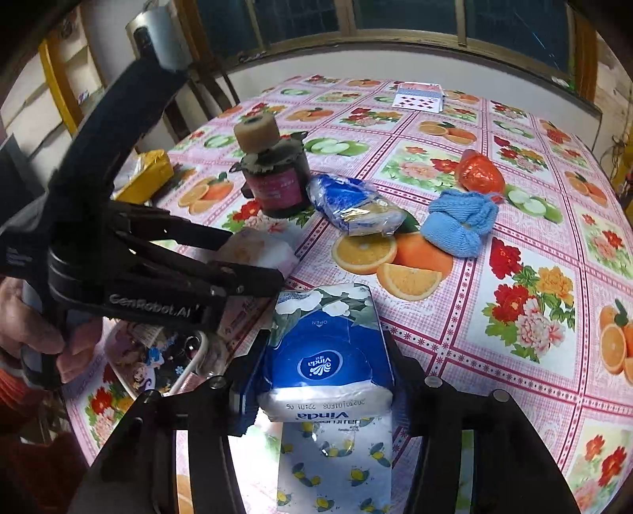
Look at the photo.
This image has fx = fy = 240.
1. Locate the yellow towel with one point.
not found
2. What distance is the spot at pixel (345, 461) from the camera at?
8.4 centimeters
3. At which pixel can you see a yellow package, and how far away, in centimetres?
(146, 174), 26.7 centimeters
